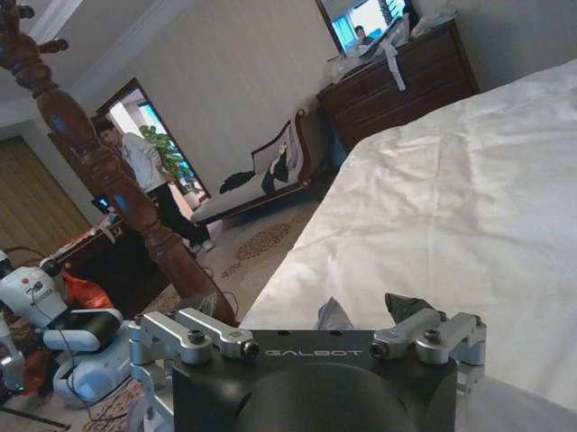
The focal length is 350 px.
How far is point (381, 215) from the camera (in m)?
0.87
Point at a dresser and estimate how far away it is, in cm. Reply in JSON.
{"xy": [363, 105], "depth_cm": 302.1}
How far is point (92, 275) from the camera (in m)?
2.96
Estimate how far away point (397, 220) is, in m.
0.79
